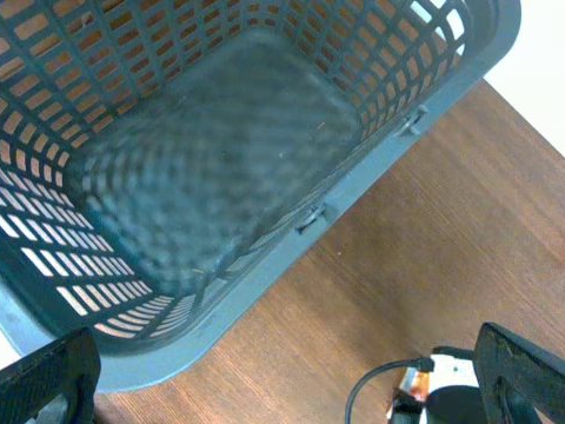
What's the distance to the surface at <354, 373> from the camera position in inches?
about 19.5 inches
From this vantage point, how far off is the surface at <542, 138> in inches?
about 24.3 inches
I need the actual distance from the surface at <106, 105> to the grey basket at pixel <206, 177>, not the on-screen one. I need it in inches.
about 5.7 inches
